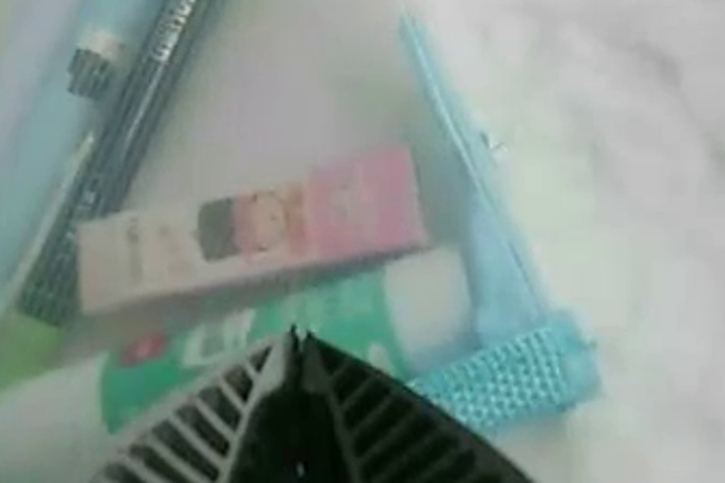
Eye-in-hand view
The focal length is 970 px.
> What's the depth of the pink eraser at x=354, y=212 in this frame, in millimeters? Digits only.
164
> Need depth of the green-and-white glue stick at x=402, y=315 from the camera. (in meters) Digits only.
0.146
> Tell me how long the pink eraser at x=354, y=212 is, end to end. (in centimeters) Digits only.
6.1
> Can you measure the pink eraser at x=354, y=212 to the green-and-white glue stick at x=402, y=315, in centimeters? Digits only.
2.4
